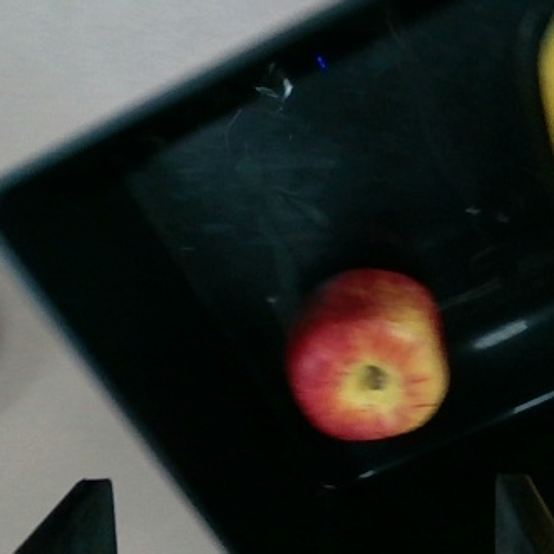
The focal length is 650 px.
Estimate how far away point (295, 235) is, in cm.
31.1
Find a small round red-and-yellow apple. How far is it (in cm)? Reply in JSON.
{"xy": [367, 353], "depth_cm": 26.4}
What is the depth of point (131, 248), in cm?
27.6
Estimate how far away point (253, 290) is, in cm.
32.1
